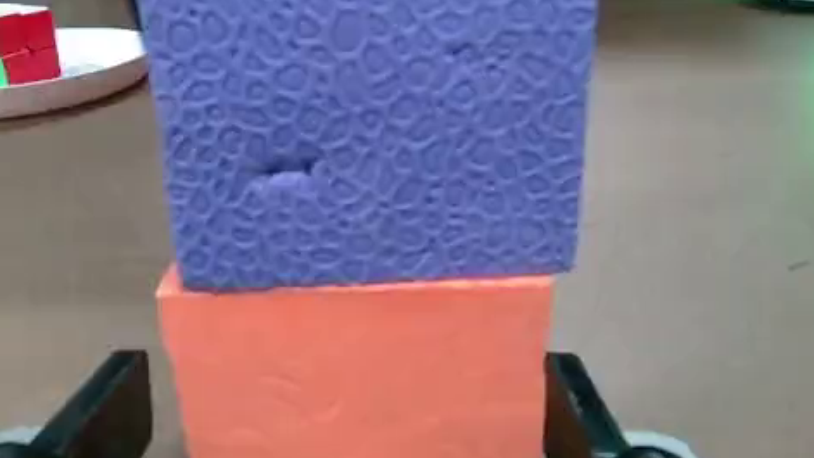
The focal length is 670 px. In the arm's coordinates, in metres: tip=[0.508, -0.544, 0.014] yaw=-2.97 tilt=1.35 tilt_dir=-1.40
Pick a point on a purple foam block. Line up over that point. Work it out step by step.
Purple foam block: pixel (375, 57)
Spot straight below the gripper: (355, 419)
Gap right in the picture ~ 0.011 m
Gap up in the picture ~ -0.042 m, after correcting for the viewing angle (in raw pixels, the point is above the landing spot)
Picture right, in the arm's axes = (cos(yaw), sin(yaw)) = (cos(-2.97), sin(-2.97)) = (-0.985, -0.171)
Picture up, in the arm's axes = (-sin(yaw), cos(yaw)) = (0.171, -0.985)
Move = gap right * picture right + gap up * picture up = 0.011 * (-0.985, -0.171) + (-0.042) * (0.171, -0.985) = (-0.018, 0.039) m
Goal = tip + move = (0.508, -0.544) + (-0.018, 0.039) = (0.490, -0.505) m
Length of the move = sqrt((-0.018)**2 + 0.039**2) = 0.043 m
Lined up before moving (within 0.02 m)? 0.043 >= 0.02, so no
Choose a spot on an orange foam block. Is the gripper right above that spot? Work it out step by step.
Orange foam block: pixel (358, 412)
Spot straight below the gripper: (355, 419)
Gap right in the picture ~ 0.006 m
Gap up in the picture ~ -0.042 m
Picture right, in the arm's axes = (cos(yaw), sin(yaw)) = (cos(-2.97), sin(-2.97)) = (-0.985, -0.171)
Picture up, in the arm's axes = (-sin(yaw), cos(yaw)) = (0.171, -0.985)
Move = gap right * picture right + gap up * picture up = 0.006 * (-0.985, -0.171) + (-0.042) * (0.171, -0.985) = (-0.013, 0.040) m
Goal = tip + move = (0.508, -0.544) + (-0.013, 0.040) = (0.495, -0.504) m
Length of the move = sqrt((-0.013)**2 + 0.040**2) = 0.042 m
Lined up (within 0.02 m)? 0.042 >= 0.02, so no
